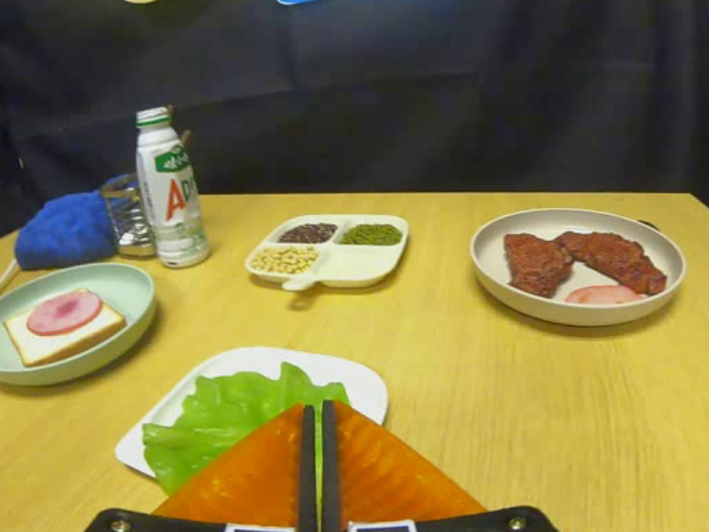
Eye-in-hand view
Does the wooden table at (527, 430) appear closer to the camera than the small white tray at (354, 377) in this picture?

yes

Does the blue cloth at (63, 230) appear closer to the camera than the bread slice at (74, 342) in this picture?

no

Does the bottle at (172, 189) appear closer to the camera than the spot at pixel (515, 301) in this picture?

no

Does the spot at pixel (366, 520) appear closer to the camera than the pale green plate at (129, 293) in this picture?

yes

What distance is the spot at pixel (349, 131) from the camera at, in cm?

It's 73.8 cm away.

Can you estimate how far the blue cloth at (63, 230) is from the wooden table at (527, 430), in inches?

About 23.5 in apart.

